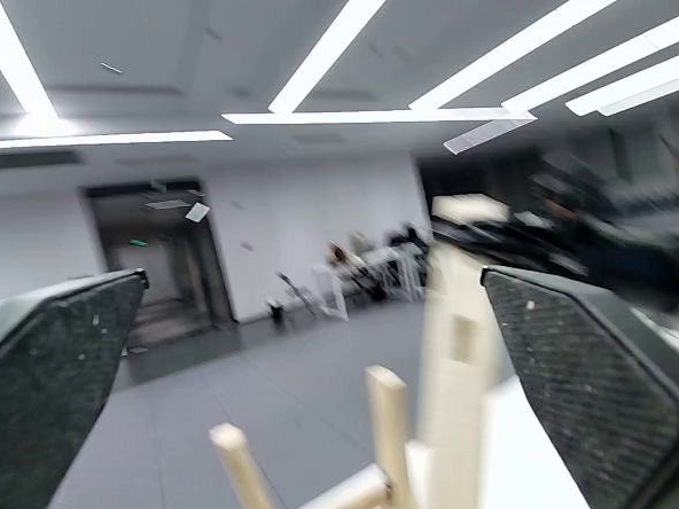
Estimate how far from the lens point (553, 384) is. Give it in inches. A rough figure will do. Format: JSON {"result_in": 3}
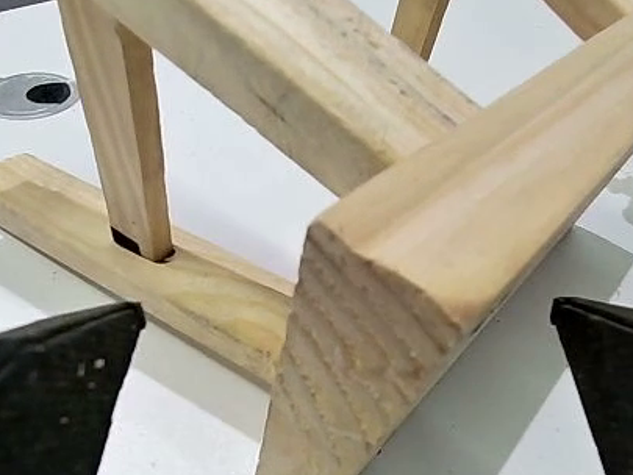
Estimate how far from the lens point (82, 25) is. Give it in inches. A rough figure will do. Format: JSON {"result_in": 6}
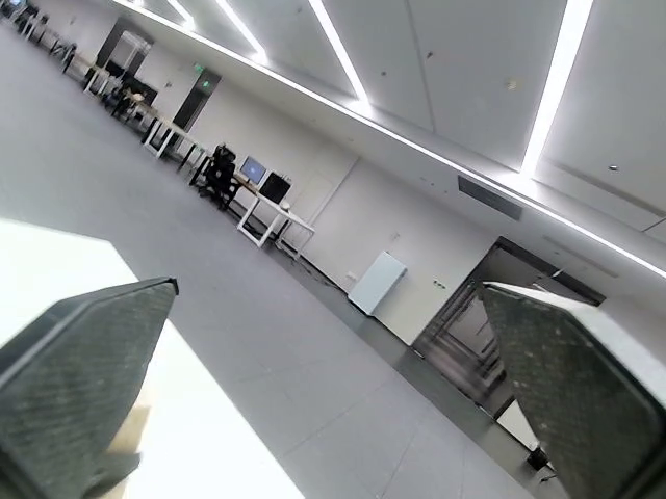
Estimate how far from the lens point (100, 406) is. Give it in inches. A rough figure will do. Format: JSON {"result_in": 3}
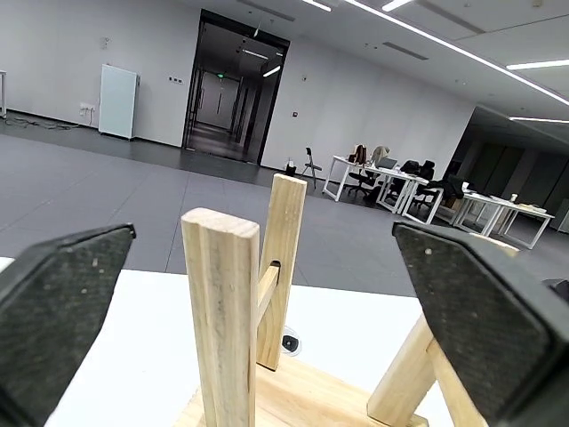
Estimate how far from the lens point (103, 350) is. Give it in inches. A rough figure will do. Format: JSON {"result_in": 12}
